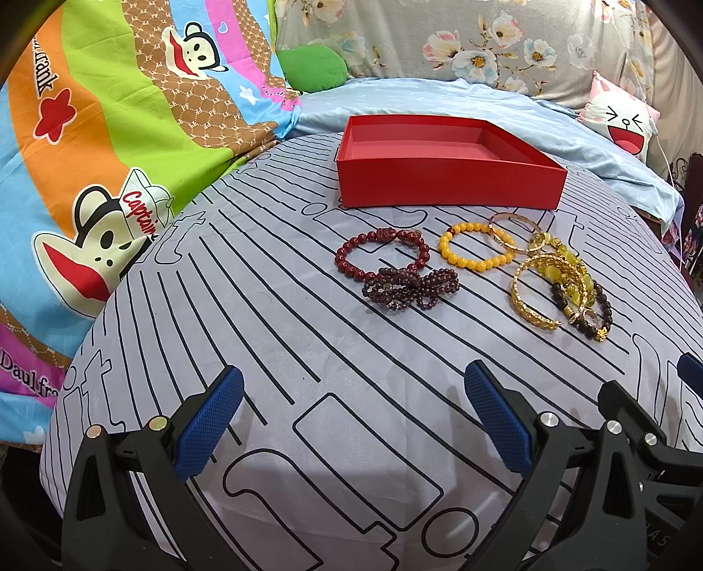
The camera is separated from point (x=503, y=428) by 72 mm.
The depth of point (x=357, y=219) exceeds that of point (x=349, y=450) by 131 mm.
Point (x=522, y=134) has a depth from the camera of 425 mm.
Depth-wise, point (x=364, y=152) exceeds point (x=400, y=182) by 142 mm.
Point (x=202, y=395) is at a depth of 84 mm.
